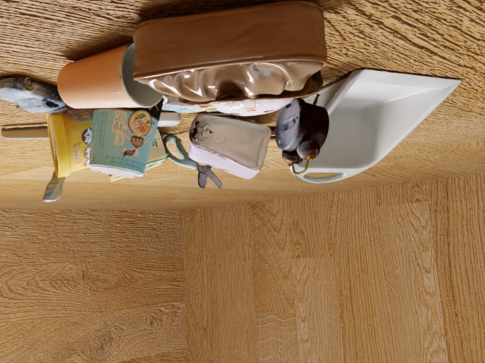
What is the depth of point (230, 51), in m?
0.656
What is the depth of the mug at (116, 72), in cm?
80.8
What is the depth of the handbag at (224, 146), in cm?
125.8
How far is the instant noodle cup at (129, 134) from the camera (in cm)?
96.5
